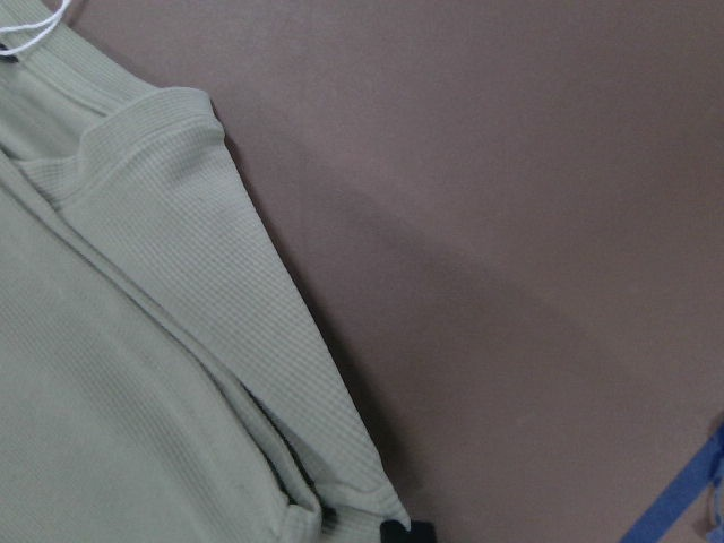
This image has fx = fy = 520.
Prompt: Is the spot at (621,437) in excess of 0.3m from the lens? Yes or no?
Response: No.

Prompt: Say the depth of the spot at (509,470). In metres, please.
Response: Somewhere near 0.201m.

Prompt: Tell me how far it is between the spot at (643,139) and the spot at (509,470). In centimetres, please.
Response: About 13.8cm apart.

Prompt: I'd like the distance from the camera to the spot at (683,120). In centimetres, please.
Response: It's 20.1cm away.

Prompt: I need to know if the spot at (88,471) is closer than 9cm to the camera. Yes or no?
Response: No.

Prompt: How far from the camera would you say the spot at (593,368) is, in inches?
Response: The camera is 7.9in from the spot at (593,368).

